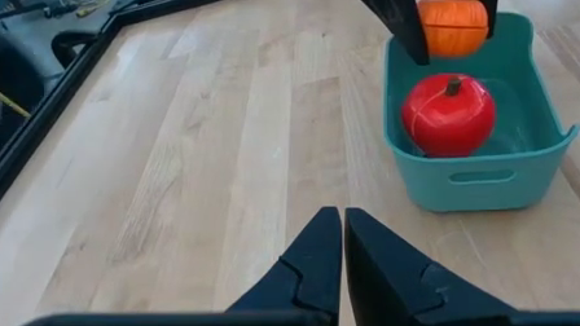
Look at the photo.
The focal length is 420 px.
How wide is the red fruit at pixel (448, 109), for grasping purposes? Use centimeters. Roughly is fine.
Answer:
5cm.
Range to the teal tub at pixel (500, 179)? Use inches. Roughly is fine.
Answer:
9in.
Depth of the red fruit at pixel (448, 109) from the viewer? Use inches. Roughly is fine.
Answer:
10in.
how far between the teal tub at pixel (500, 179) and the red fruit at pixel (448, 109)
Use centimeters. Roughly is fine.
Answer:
5cm.
